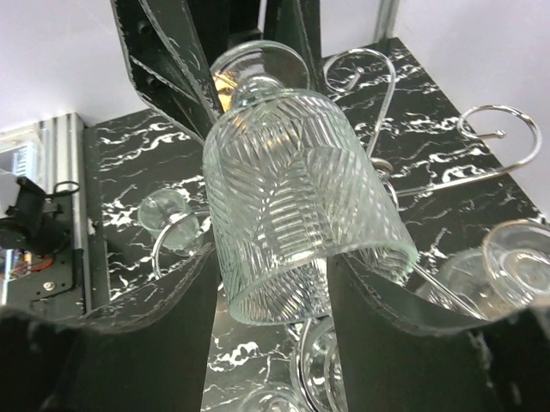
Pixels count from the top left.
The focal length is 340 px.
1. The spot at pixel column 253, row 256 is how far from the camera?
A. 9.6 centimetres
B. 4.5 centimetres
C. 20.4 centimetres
A
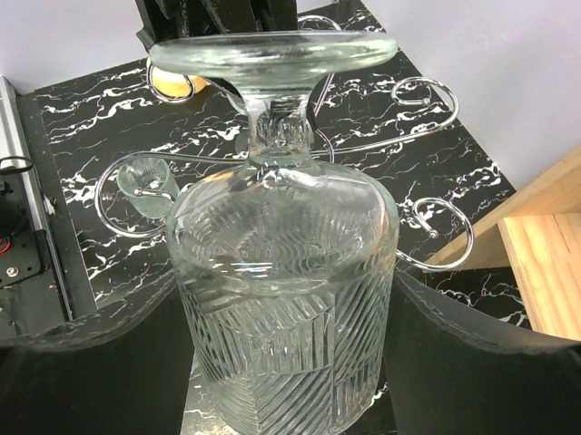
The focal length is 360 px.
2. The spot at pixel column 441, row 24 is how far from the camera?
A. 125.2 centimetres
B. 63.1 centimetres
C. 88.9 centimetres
B
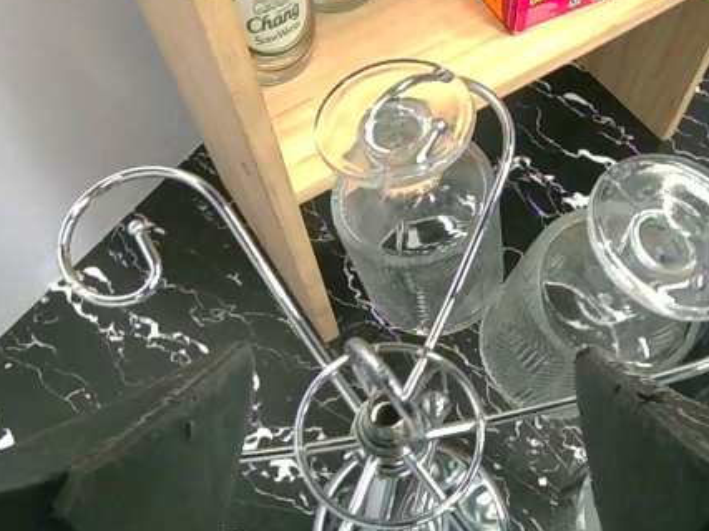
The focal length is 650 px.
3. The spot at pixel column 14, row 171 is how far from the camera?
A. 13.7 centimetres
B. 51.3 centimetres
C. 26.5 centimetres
B
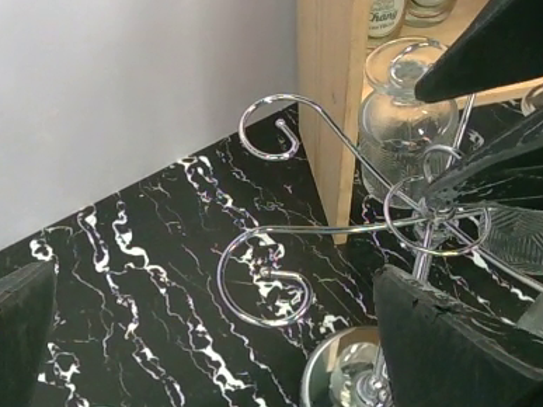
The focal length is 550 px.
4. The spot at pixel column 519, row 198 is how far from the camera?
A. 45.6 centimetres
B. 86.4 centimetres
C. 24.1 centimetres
C
